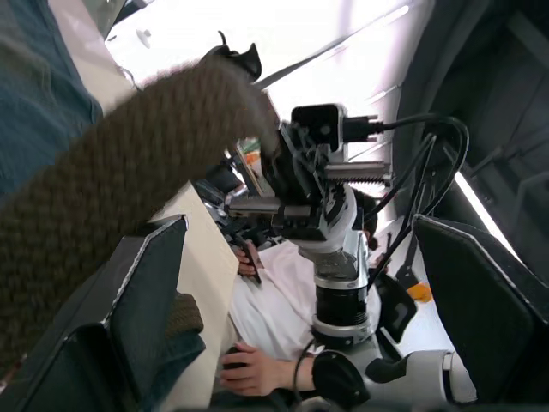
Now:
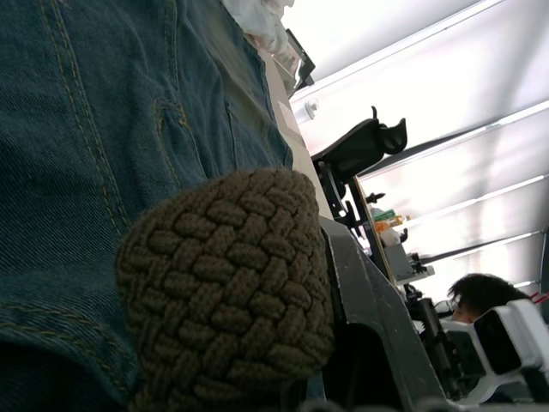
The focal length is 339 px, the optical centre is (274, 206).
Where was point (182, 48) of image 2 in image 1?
out of view
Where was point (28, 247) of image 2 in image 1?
out of view
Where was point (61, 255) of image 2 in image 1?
out of view
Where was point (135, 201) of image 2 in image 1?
out of view
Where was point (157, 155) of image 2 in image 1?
out of view
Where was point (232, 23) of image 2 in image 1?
out of view
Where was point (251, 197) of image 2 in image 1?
moved
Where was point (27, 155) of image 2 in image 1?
out of view
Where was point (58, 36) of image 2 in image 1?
out of view
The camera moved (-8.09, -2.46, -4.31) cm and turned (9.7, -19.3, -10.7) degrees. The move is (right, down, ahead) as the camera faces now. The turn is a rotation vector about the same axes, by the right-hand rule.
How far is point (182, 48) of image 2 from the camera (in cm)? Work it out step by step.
Match in image 1: out of view, so can't triangulate
Depth by eye ≈ 27.0 cm
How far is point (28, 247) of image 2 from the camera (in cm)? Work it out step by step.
Match in image 1: out of view, so can't triangulate
Depth by eye ≈ 11.0 cm
